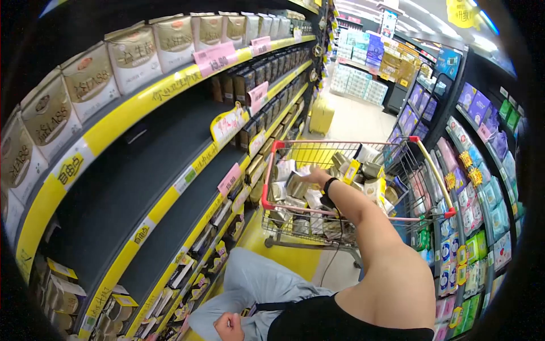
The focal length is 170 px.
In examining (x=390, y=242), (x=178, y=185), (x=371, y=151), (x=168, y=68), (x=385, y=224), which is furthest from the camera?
(x=371, y=151)

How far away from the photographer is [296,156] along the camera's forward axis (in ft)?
5.63

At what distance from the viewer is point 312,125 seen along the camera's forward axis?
6.197 ft

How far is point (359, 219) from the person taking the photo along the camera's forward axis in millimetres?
372

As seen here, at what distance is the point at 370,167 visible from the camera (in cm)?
65.9

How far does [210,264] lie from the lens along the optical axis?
28.96 inches

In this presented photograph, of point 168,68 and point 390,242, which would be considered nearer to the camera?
point 390,242

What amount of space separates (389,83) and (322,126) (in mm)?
1837

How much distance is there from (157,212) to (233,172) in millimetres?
416

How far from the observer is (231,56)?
15.64 inches

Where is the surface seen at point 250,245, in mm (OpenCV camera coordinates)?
(-88, 552, 1073)

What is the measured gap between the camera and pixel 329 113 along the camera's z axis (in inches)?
67.22

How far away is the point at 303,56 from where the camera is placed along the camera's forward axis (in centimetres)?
108.9

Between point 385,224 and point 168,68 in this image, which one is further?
point 385,224

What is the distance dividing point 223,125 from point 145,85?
12.02 inches

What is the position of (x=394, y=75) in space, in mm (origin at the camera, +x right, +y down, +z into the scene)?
(2180, -1449, 2006)

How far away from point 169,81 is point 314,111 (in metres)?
1.71

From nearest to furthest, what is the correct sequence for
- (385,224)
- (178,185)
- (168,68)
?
(168,68) < (385,224) < (178,185)

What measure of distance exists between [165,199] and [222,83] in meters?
0.47

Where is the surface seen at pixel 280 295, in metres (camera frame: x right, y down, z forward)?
(0.061, 0.468, 0.486)

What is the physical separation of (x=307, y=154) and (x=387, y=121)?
6.102 ft

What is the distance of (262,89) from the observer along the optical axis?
69.0 centimetres
